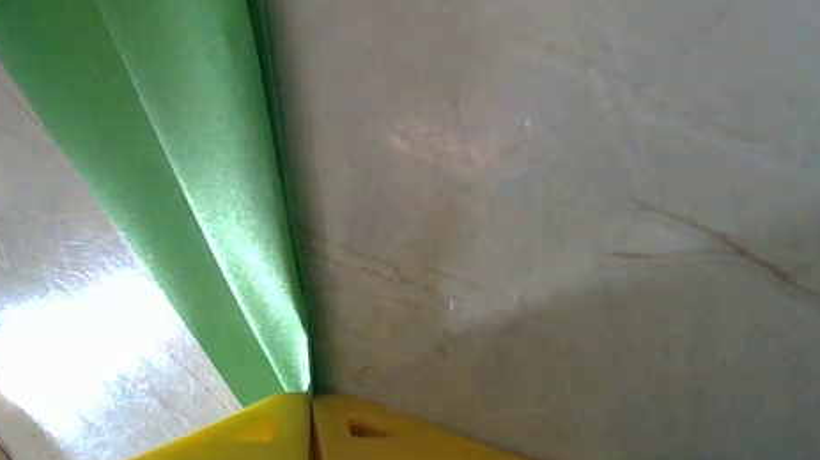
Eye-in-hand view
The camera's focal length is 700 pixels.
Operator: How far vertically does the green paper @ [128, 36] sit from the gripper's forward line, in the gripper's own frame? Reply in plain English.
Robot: Relative to where the jaws point in the wrist view, the green paper @ [128, 36] is 2.0 inches up.
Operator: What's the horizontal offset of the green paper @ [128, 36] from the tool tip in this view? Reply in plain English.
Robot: Compared with the fingertips, the green paper @ [128, 36] sits off to the side by 0.9 inches left.
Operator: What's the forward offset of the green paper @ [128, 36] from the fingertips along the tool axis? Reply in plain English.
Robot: The gripper's remaining advance to be level with the green paper @ [128, 36] is 0.5 inches.
